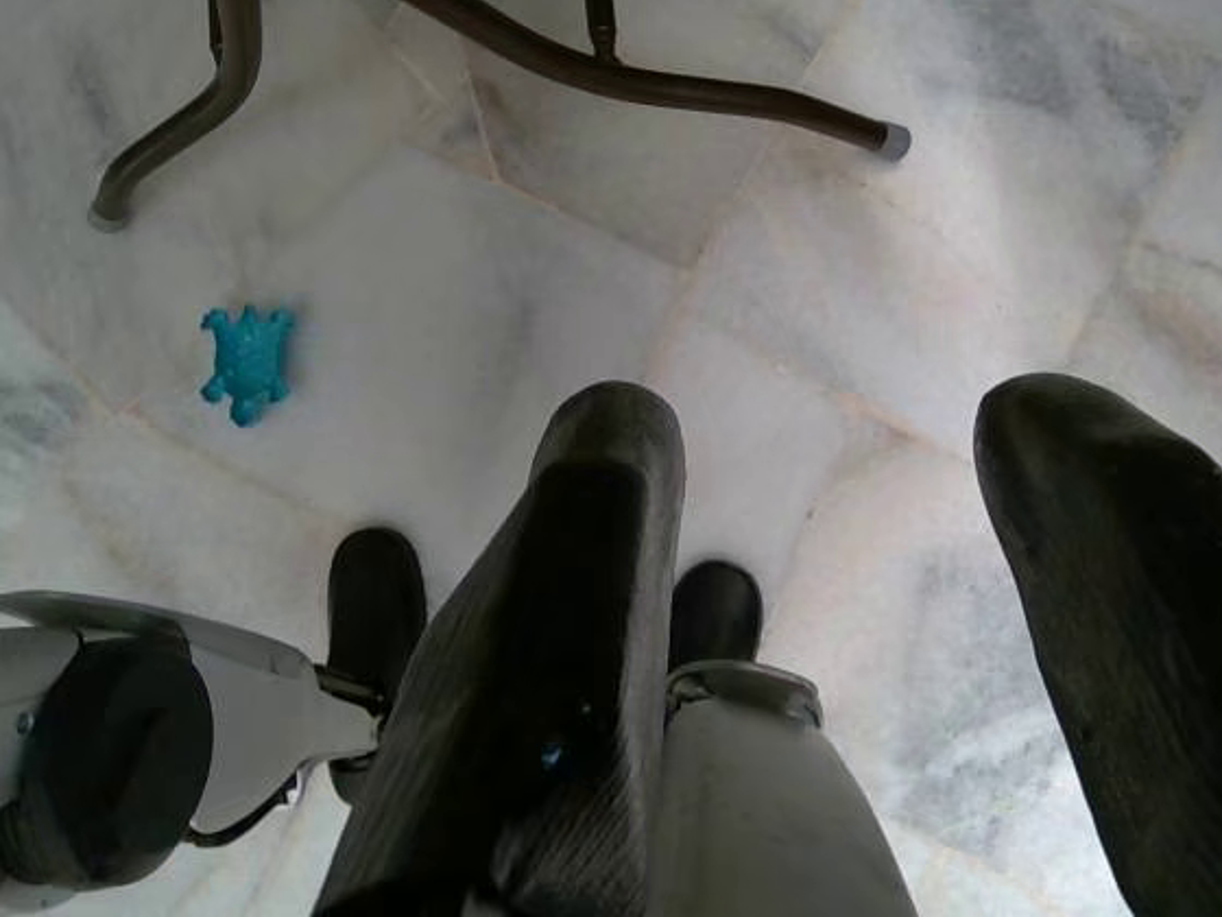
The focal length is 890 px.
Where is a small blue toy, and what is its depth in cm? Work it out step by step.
Position in the image: (249, 348)
Opposite edges: (247, 306), (247, 426)
Size in pixels = 426 - 306 = 120 px
Actual size ≈ 9.0 cm
Depth = focal length · actual size / size in pixels = 890 · 9.0 / 120 = 66.8 cm
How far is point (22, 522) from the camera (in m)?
0.665
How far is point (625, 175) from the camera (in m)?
0.672
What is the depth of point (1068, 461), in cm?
8.2
